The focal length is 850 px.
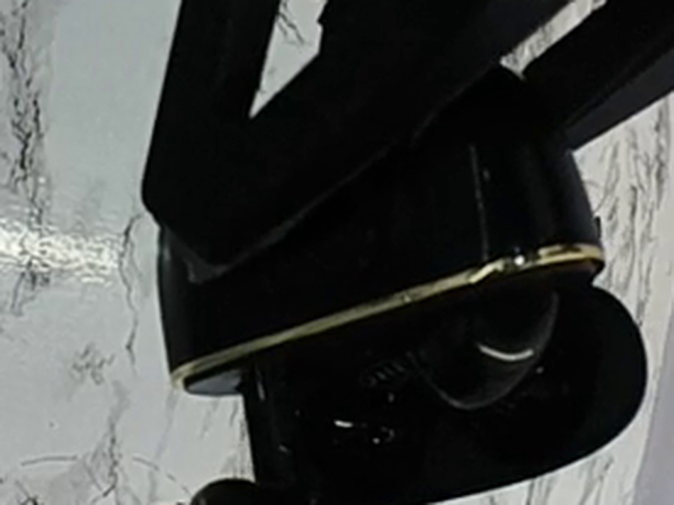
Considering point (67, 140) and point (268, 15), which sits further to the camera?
point (67, 140)

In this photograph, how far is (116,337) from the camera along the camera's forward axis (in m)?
0.31

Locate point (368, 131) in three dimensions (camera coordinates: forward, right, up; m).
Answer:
(0.084, 0.003, 0.012)

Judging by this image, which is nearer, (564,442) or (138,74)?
(564,442)

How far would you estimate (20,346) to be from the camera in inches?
11.01

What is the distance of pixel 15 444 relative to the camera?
282 millimetres

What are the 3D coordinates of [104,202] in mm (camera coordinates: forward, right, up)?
(296, -84, 17)

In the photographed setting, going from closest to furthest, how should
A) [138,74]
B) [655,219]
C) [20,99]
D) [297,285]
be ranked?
[297,285] → [20,99] → [138,74] → [655,219]

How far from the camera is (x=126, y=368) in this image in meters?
0.31

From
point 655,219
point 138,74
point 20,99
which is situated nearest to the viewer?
point 20,99

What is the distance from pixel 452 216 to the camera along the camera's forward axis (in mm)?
86

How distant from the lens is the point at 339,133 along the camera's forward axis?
8.5cm

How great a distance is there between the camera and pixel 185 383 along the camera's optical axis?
0.321ft

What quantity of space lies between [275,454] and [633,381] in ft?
0.15

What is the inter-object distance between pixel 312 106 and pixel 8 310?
0.22 meters

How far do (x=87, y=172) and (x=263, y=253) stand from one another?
0.21m

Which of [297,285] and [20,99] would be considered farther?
[20,99]

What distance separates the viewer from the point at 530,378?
101mm

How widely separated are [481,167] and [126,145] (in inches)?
9.23

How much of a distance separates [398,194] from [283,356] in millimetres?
22

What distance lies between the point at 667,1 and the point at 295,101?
5.1cm

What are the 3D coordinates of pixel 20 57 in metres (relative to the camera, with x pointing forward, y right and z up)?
(0.264, -0.106, 0.064)

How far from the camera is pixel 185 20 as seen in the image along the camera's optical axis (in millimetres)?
94
